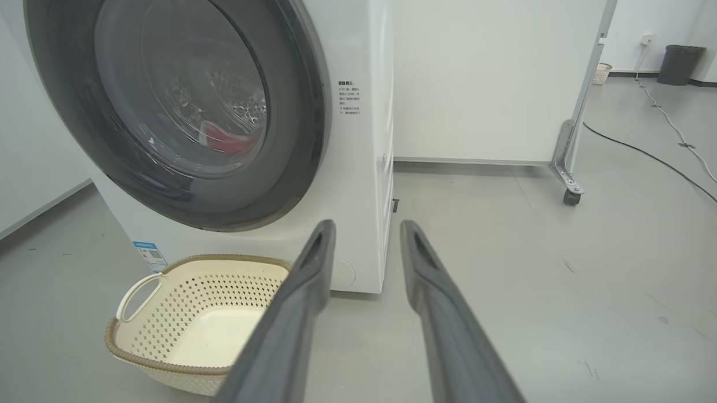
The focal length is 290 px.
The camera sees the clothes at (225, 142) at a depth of 0.52 metres.
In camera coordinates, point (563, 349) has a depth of 0.49 metres.
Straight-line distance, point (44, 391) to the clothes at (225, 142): 0.55 metres.
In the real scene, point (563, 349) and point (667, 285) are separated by 0.32 metres, point to point.
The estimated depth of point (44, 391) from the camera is 0.46 metres.
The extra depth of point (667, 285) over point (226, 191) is 0.12 metres.
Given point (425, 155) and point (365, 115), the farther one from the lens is point (425, 155).
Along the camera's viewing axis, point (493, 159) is 0.99 metres out.
